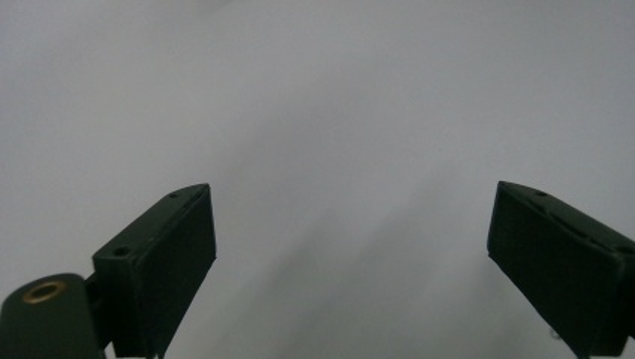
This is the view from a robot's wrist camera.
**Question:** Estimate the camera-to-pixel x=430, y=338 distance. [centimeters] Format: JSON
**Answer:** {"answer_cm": 11.2}

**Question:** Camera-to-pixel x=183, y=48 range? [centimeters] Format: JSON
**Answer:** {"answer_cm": 20.5}

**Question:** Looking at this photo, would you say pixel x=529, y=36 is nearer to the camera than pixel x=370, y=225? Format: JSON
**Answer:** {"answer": false}

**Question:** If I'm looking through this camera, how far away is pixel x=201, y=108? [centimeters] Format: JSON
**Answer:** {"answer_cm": 17.9}

